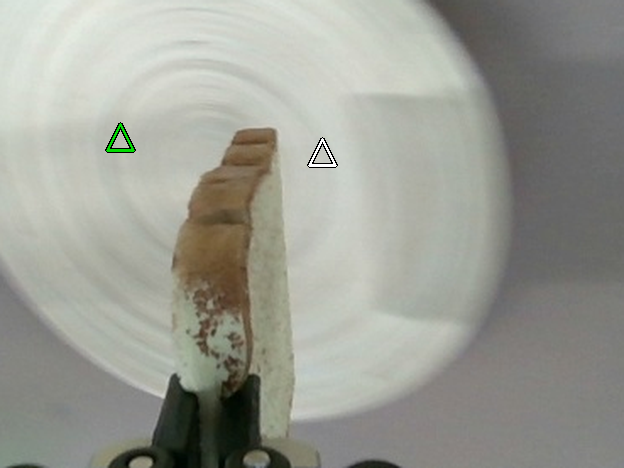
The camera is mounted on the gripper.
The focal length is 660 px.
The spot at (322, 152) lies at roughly 32 cm from the camera.
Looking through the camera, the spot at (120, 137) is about 35 cm away.
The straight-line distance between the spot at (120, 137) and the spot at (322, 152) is 11 cm.
